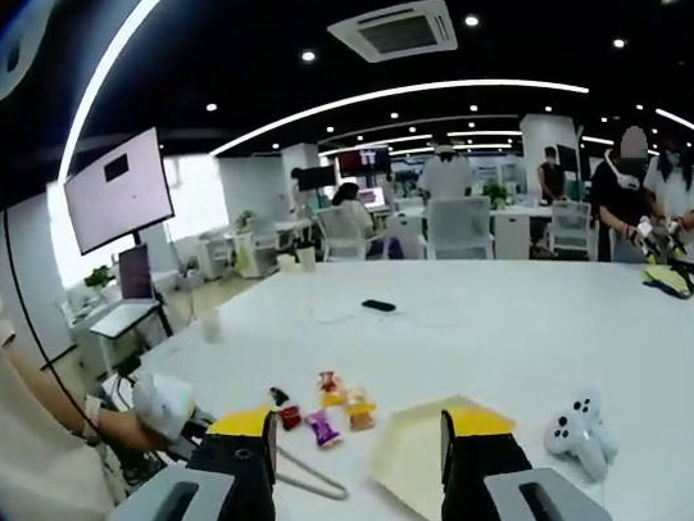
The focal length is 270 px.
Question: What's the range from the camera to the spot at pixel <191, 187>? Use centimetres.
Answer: 471.6

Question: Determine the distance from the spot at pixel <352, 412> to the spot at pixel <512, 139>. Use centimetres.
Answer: 644.5

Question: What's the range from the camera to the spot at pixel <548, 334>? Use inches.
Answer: 19.7

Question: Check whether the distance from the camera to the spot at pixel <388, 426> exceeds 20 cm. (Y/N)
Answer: Y

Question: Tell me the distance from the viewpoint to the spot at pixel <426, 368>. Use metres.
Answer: 0.497

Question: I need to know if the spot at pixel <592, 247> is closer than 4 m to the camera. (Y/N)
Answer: Y

